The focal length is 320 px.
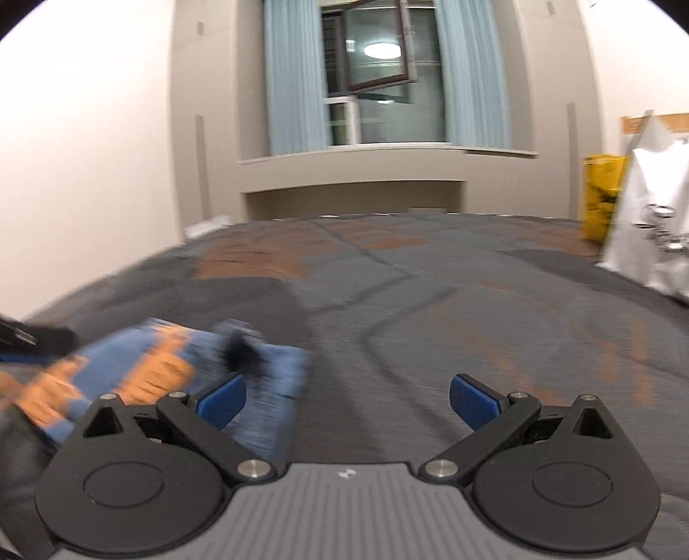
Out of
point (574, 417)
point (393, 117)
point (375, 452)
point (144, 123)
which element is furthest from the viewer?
point (393, 117)

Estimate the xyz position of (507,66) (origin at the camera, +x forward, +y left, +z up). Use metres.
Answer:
(1.654, -1.153, 1.688)

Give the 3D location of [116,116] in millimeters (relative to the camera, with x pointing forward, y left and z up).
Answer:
(1290, 1390, 1082)

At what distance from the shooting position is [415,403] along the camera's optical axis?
0.752ft

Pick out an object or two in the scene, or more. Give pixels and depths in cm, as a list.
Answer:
- pants (164, 366): 22.3 cm

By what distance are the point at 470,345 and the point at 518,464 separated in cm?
26.5

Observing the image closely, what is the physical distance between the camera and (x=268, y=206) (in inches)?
86.14

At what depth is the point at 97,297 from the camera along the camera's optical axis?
21.45 inches

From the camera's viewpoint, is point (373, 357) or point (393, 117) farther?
point (393, 117)

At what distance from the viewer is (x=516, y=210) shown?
168.8 centimetres

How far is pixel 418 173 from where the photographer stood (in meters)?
1.72

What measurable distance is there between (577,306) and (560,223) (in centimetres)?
92.5

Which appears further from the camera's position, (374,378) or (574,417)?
(374,378)

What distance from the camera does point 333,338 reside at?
33.7 cm

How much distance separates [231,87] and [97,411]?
2.21m

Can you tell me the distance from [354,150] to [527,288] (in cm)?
154.3

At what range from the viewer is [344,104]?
2206mm

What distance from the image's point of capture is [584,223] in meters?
0.74
